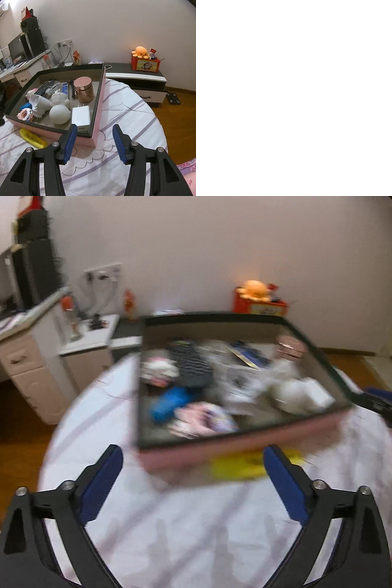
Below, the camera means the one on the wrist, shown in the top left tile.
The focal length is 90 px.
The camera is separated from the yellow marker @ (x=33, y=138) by 16.3 centimeters.
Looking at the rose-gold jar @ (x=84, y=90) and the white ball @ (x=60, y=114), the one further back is the rose-gold jar.
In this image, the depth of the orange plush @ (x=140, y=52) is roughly 83.4 centimeters.
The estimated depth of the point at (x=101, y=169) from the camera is 12.3 centimeters.
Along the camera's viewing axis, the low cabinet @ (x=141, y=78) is 86.7 centimeters out.
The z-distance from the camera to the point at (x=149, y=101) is 102.7 centimeters.
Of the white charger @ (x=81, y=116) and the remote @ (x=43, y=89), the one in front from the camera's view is the white charger.
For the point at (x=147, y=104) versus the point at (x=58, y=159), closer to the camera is the point at (x=58, y=159).
